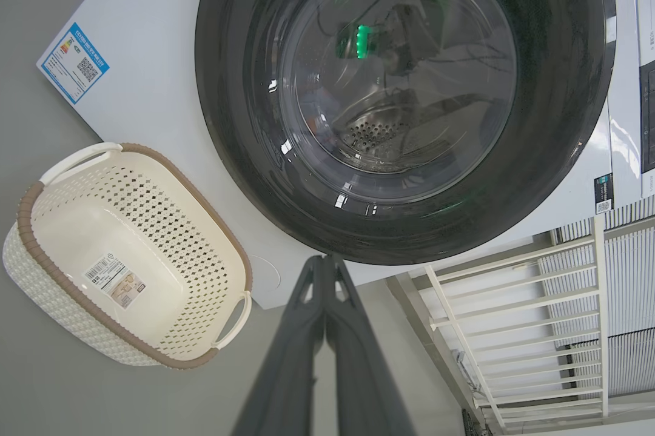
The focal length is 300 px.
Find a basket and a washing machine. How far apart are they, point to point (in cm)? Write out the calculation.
Basket: at (127, 262), depth ~ 45.0 cm
Washing machine: at (393, 132), depth ~ 41.1 cm
Difference across the image ~ 44.5 cm
Depth difference = 45.0 - 41.1 = 3.9 cm
Straight-line distance = sqrt(difference across the image**2 + depth difference**2) = sqrt(44.5**2 + 3.9**2) = 44.7 cm
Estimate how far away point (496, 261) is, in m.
1.462
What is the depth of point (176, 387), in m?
0.441
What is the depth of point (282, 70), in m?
0.376
